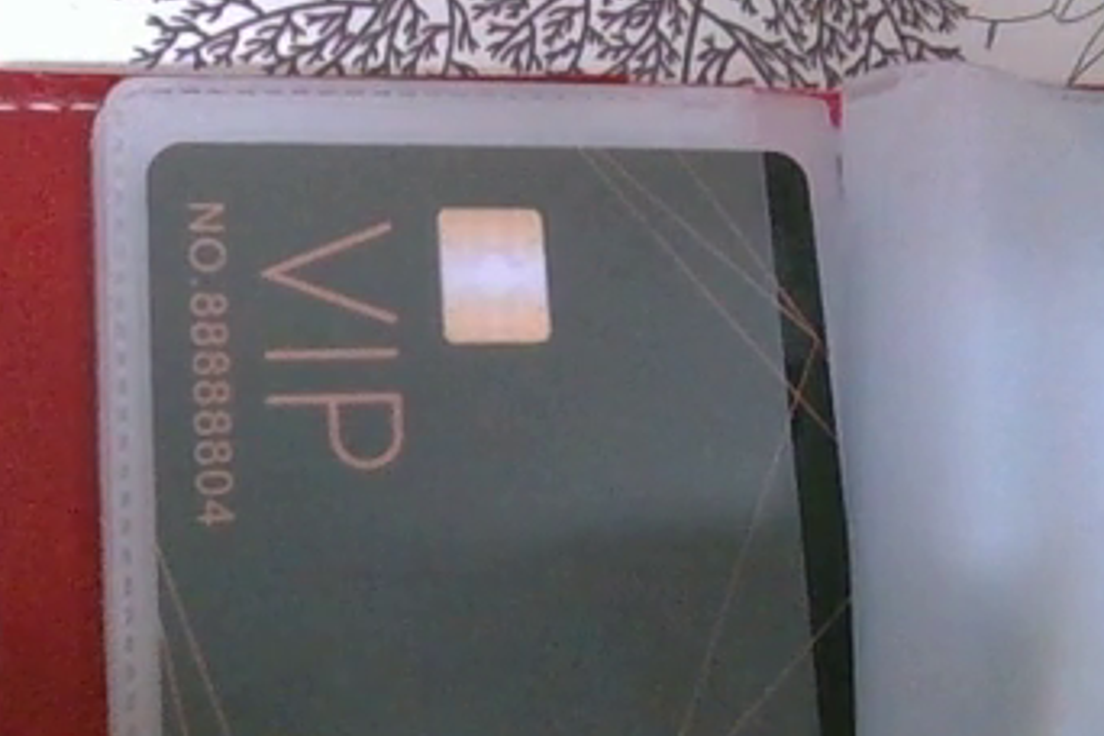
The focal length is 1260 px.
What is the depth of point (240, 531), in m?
0.093
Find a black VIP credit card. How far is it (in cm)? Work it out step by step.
Location: (501, 492)
Opposite edges: (166, 698), (847, 681)
Size in the image = sqrt((847 - 166)^2 + (698 - 681)^2) = 681 px
True size ≈ 5.2 cm
Distance from the camera = focal length * true size / size in the image = 1260 * 5.2 / 681 = 9.6 cm
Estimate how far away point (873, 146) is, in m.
0.108
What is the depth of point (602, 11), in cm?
11.8
